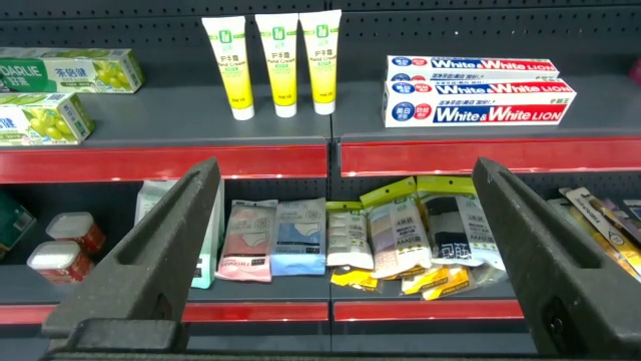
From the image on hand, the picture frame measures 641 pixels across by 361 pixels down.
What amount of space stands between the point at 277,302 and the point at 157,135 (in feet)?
1.430

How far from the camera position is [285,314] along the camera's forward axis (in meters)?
0.704

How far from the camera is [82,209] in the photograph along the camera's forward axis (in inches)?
33.85

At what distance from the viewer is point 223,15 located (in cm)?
57.4

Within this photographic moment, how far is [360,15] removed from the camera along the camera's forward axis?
568mm

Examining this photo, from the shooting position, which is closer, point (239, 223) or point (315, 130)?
point (315, 130)

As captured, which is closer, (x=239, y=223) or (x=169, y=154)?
(x=169, y=154)

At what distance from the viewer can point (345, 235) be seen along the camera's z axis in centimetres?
74.8

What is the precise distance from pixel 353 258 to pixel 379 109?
0.376 meters

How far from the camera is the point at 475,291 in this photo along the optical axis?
67.7 cm

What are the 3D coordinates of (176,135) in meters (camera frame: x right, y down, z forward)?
(-0.172, -0.053, 0.401)

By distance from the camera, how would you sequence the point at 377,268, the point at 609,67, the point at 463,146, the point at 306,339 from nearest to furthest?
the point at 463,146 → the point at 609,67 → the point at 377,268 → the point at 306,339

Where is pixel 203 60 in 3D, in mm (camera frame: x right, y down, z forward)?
(-196, -201, 563)

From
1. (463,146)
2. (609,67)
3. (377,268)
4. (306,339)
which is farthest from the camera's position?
(306,339)

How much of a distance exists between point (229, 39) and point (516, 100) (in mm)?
327

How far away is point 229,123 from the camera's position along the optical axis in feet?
1.369

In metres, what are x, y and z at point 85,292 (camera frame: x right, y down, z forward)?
(-0.052, 0.025, 0.074)

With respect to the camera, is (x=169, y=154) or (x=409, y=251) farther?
(x=409, y=251)

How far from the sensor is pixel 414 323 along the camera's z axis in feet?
2.442

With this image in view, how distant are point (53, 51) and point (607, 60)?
84.9 cm

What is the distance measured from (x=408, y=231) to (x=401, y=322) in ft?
0.724

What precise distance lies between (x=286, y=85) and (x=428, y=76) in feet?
0.597

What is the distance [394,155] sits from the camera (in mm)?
382
